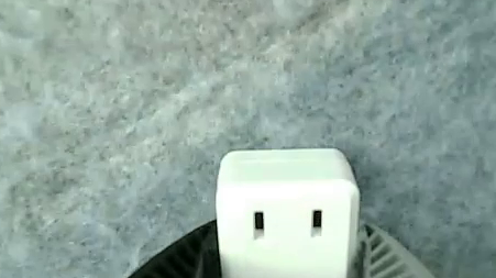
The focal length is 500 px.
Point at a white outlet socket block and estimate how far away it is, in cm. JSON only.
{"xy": [287, 191], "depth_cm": 10.5}
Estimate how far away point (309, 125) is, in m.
0.120
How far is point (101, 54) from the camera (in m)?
0.115
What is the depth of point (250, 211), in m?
0.107
